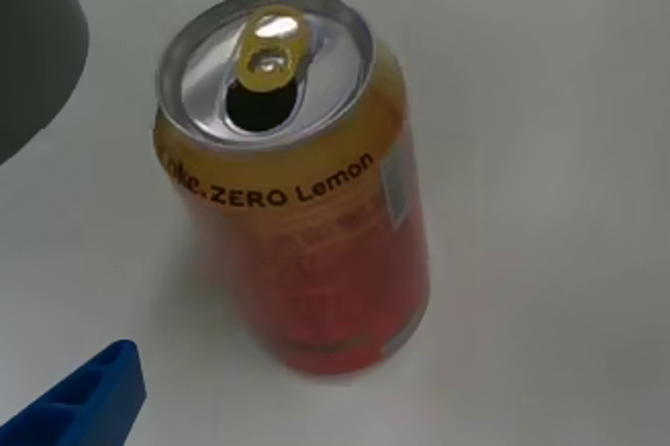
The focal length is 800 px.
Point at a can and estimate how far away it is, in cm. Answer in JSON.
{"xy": [295, 144], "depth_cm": 18.5}
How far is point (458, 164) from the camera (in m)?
0.33
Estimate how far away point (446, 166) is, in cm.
32.9
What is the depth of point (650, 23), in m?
0.38
